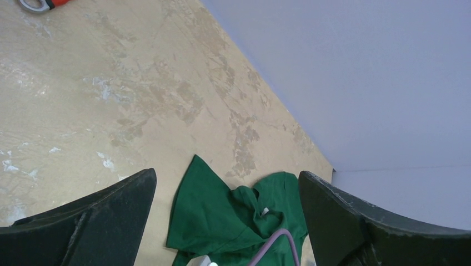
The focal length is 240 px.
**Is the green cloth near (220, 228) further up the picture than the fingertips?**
No

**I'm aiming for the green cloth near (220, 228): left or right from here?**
Left

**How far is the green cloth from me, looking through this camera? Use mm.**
450 millimeters

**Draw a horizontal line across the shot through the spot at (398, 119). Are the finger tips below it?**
Yes

